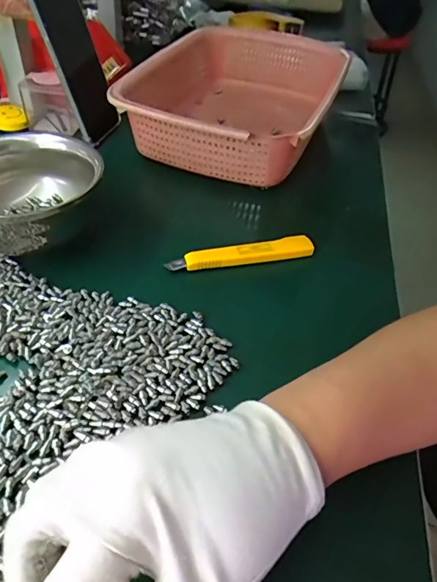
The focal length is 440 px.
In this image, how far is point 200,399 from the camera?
11.11 inches

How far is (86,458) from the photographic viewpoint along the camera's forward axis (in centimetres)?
17.5

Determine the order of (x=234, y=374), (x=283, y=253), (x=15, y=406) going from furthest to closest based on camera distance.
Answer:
1. (x=283, y=253)
2. (x=234, y=374)
3. (x=15, y=406)

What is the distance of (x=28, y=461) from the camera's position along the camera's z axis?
0.248 metres

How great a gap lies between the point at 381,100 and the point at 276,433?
216.1cm

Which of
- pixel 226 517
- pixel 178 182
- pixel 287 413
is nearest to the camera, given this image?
pixel 226 517

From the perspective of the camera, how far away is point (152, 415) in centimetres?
27.1

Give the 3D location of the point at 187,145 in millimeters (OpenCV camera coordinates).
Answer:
(-31, -146, 443)

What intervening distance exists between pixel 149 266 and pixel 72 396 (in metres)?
0.271

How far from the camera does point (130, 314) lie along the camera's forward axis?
330 mm

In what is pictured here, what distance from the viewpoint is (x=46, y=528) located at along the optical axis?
15.6 centimetres

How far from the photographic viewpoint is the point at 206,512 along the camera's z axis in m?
0.157

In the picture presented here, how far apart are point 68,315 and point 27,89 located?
1.101 ft

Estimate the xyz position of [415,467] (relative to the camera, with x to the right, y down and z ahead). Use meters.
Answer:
(0.108, 0.097, 0.243)

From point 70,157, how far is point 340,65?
381 millimetres

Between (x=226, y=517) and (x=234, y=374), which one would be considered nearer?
(x=226, y=517)

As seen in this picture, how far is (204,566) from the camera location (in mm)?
153

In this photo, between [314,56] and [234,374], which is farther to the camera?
[314,56]

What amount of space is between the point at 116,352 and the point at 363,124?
0.490 metres

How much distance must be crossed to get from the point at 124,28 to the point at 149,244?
477 mm

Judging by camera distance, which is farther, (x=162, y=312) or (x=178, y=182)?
(x=178, y=182)

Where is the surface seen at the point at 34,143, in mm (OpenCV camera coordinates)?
(-154, -124, 372)

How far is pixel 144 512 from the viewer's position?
0.496ft
